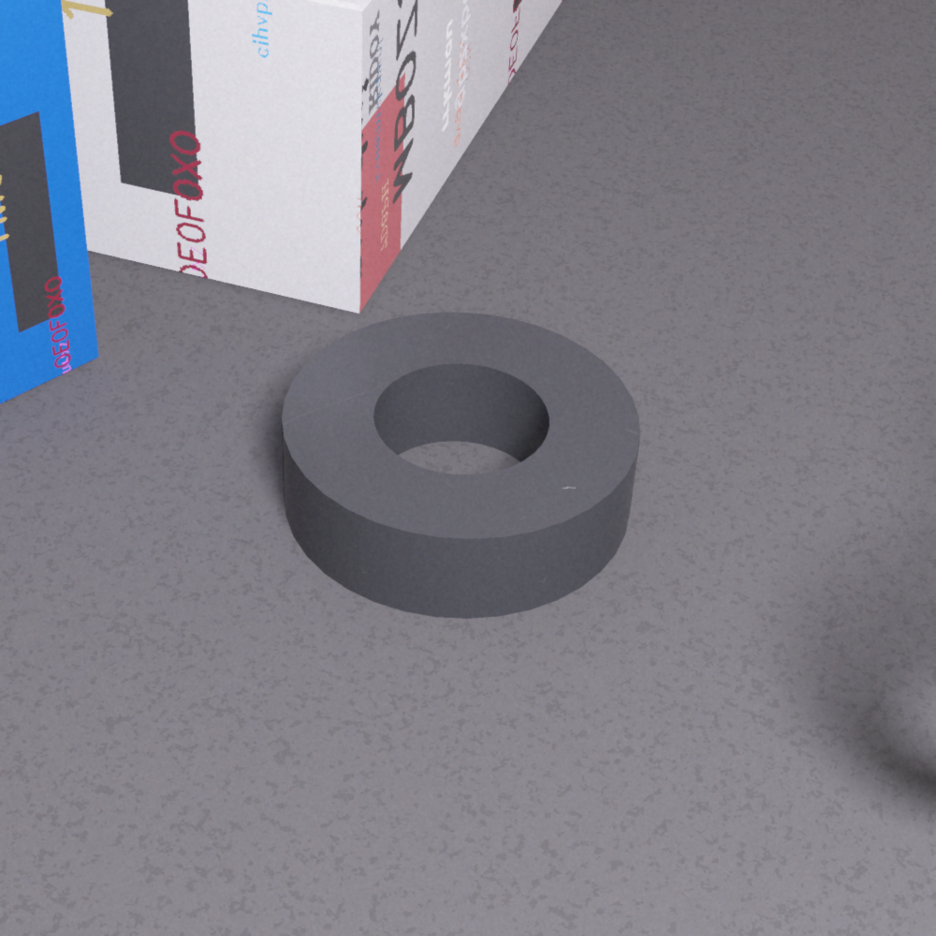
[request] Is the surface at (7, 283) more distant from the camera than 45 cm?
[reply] no
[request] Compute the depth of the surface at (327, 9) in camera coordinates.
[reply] The depth is 34.6 cm.
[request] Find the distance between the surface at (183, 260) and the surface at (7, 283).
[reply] Close to 5.6 cm.
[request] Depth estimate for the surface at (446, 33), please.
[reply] 40.1 cm from the camera.
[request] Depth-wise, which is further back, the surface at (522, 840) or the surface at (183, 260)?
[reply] It's the surface at (183, 260).
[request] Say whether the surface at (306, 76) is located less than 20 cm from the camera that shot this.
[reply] no
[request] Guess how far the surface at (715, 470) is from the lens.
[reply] It's roughly 35.6 cm from the lens.
